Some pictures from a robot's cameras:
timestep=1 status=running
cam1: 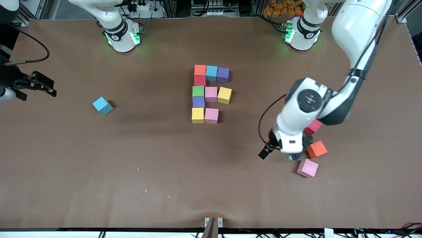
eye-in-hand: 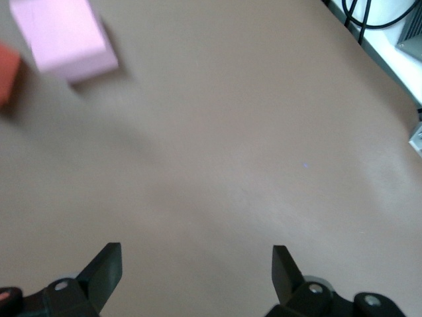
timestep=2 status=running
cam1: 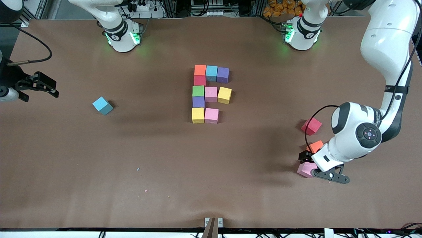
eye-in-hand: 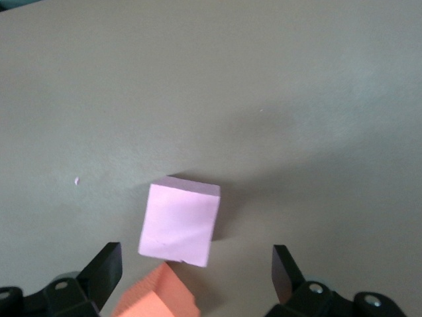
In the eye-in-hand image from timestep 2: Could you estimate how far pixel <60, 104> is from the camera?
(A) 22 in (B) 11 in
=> B
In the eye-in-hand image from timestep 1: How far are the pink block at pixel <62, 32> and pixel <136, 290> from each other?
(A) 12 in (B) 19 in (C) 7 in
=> A
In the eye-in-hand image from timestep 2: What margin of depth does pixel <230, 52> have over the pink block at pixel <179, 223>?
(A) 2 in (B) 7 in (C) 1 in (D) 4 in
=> A
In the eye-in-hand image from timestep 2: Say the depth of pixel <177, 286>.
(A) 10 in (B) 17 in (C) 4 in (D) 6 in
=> A
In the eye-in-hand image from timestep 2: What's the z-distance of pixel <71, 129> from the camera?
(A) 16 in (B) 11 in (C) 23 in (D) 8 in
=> B
